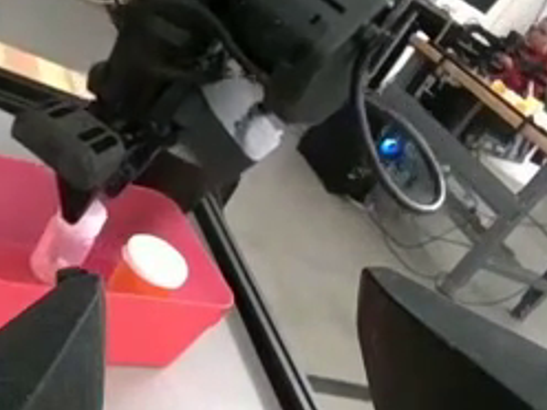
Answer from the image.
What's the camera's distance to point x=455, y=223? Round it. About 366 cm.
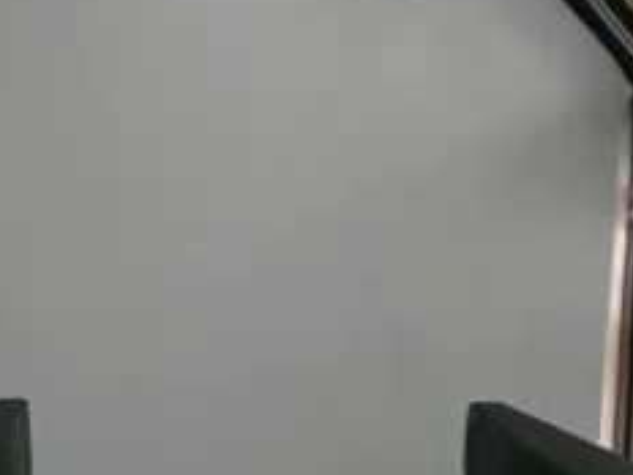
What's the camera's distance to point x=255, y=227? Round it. About 32 cm.
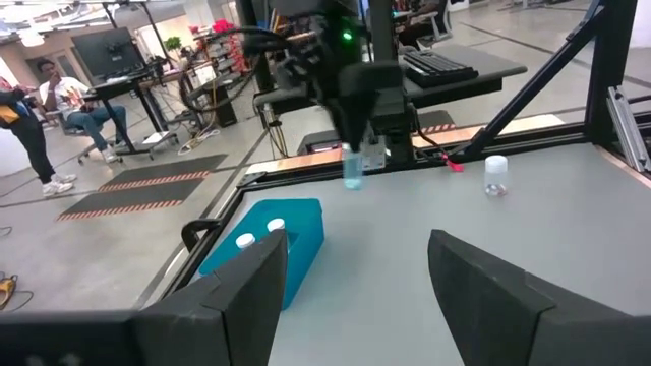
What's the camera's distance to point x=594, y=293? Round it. About 36 cm.
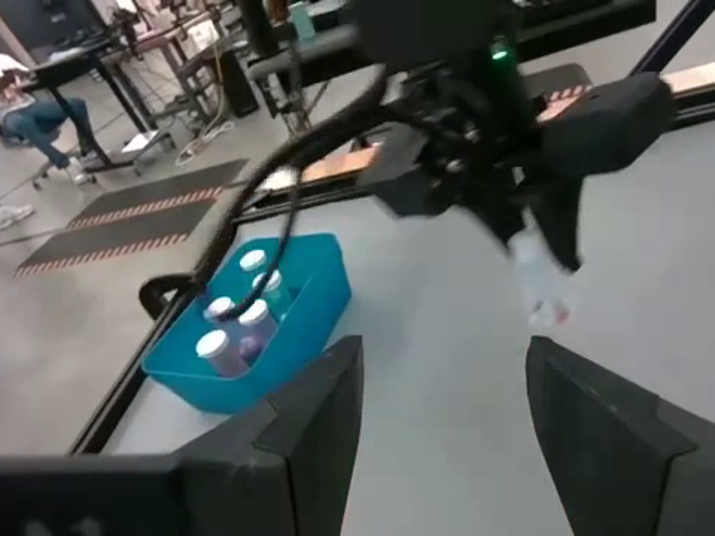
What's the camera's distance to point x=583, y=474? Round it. About 8 cm.
